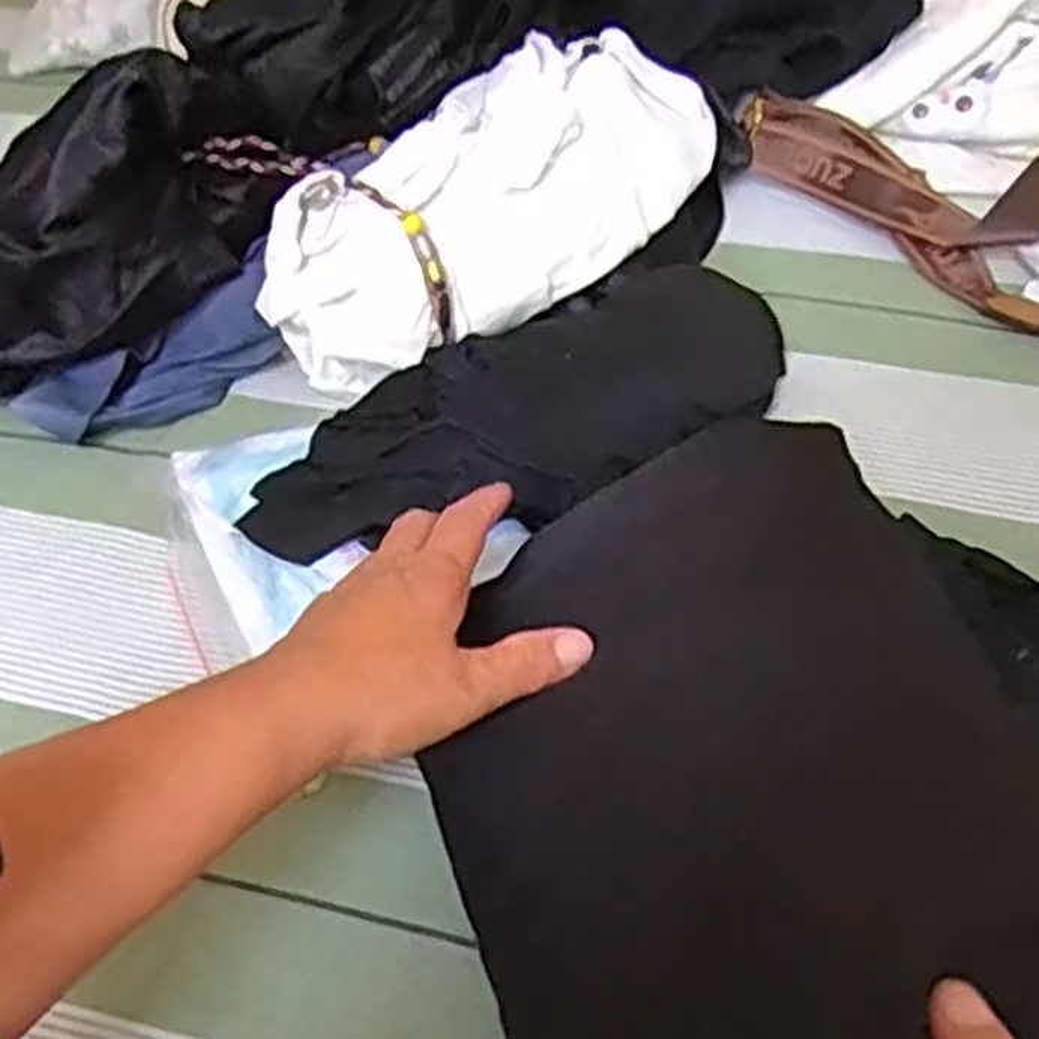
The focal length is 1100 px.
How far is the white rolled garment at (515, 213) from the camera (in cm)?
62.7
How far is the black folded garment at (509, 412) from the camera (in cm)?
57.3
